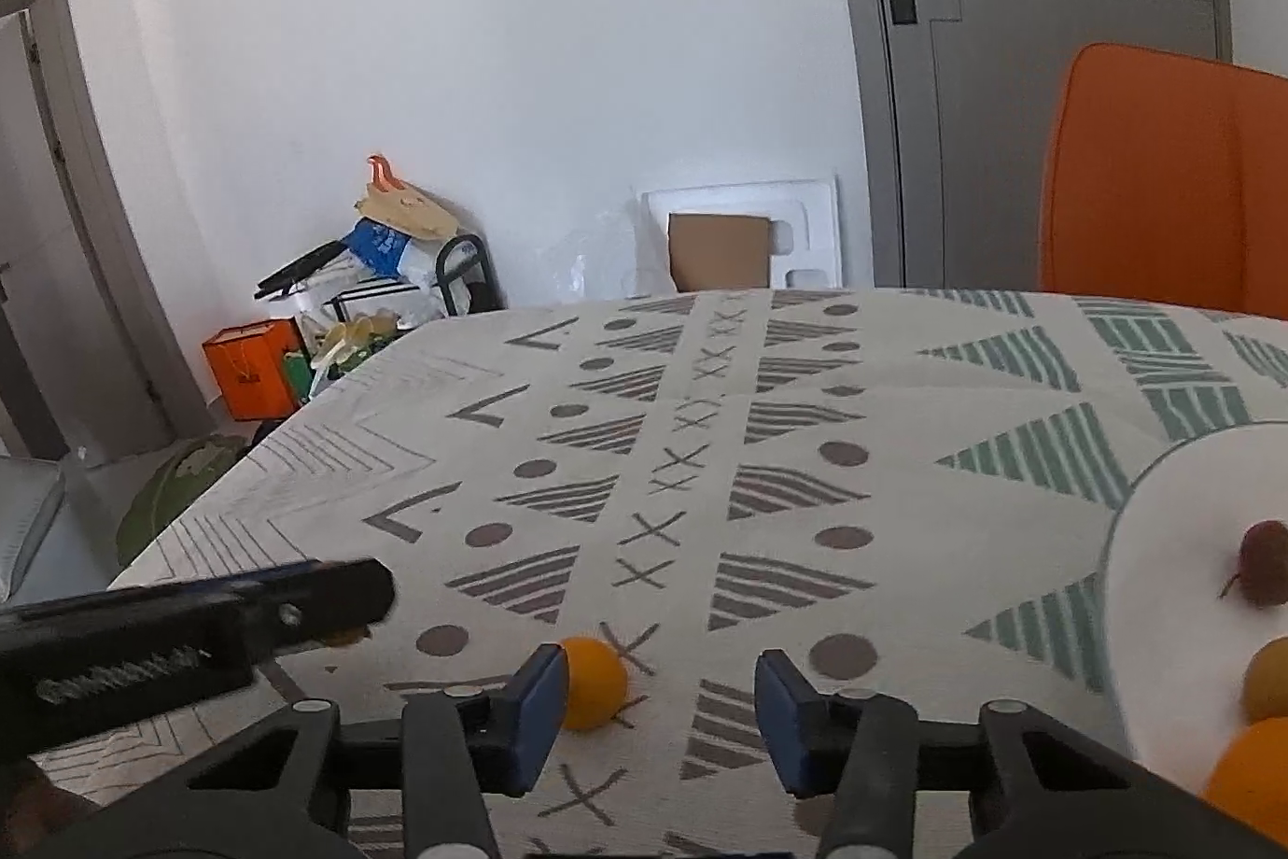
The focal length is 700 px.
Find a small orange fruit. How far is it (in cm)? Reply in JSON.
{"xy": [594, 681], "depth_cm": 17.7}
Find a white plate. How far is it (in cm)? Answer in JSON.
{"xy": [1180, 514], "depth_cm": 15.9}
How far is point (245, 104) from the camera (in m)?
1.61
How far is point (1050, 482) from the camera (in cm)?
22.1
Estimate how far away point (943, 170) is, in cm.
131.1
